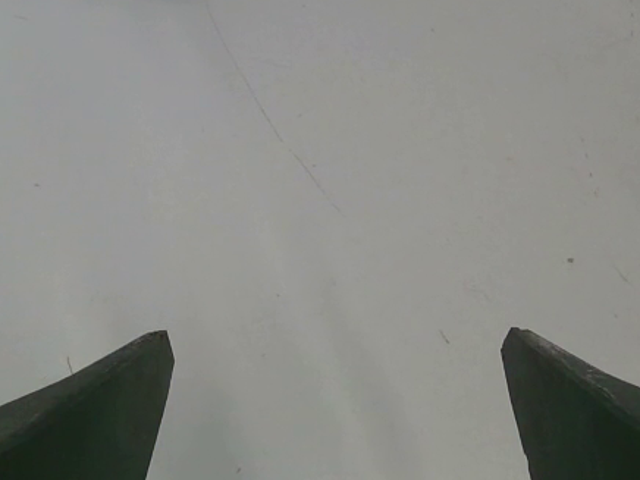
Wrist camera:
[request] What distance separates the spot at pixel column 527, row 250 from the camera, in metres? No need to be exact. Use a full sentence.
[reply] Relative to the camera, the spot at pixel column 527, row 250 sits at a depth of 0.39m.
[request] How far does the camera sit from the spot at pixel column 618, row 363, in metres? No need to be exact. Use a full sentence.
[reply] In this image, the depth of the spot at pixel column 618, row 363 is roughly 0.35m.
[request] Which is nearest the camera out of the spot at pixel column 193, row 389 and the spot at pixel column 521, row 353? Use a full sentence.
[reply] In the depth comparison of the spot at pixel column 193, row 389 and the spot at pixel column 521, row 353, the closer one is the spot at pixel column 521, row 353.
